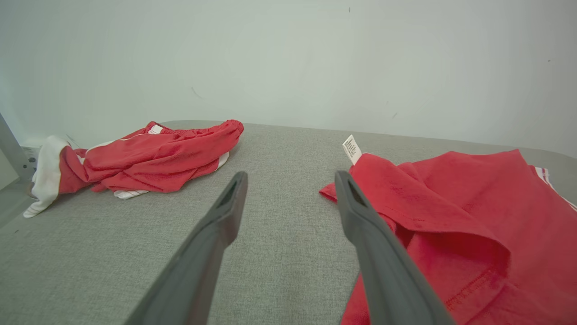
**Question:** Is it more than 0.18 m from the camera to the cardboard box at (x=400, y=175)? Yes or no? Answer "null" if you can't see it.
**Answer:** null

**Question:** Range to the spot at pixel (x=190, y=17)?
**Answer:** It's roughly 0.508 m from the lens.

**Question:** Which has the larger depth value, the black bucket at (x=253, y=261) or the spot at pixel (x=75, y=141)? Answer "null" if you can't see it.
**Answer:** null

**Question:** Could you estimate how far the garment at (x=473, y=203) is from the camera? Answer "null" if you can't see it.
**Answer:** It's about 0.235 m away.

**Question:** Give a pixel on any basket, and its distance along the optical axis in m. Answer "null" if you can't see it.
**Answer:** null

